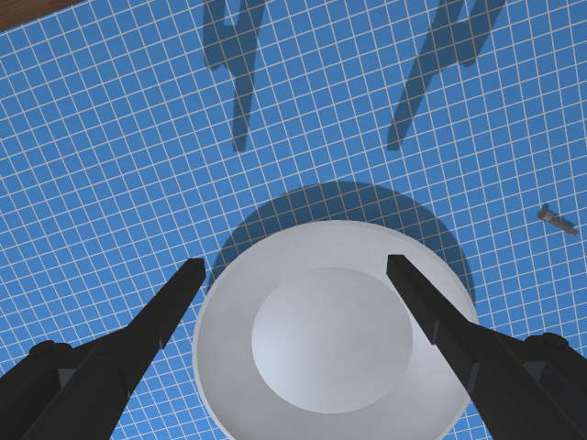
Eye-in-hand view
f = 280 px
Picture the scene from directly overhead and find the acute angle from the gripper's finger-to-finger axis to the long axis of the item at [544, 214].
29 degrees
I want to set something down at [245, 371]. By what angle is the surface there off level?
26 degrees
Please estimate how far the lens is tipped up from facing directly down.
10 degrees
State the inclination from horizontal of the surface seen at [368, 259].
27 degrees
